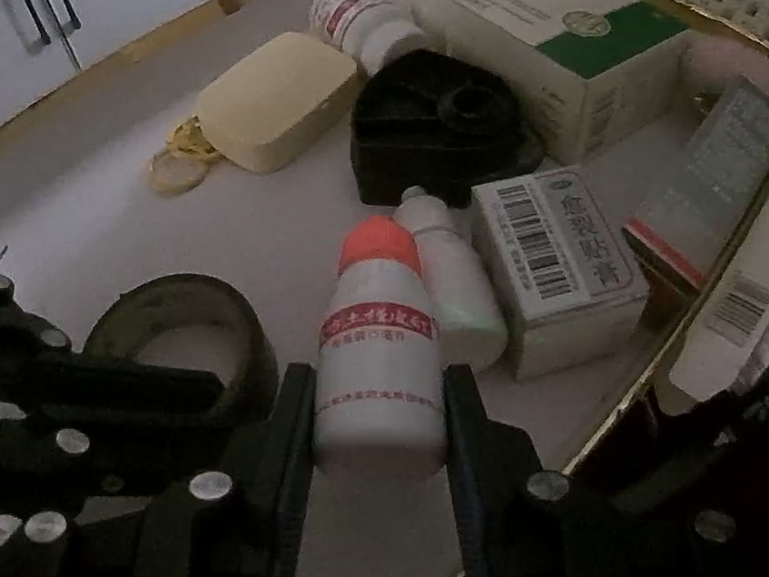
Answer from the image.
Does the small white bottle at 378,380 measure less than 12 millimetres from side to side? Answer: no
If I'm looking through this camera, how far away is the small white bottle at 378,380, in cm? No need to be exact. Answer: 10 centimetres
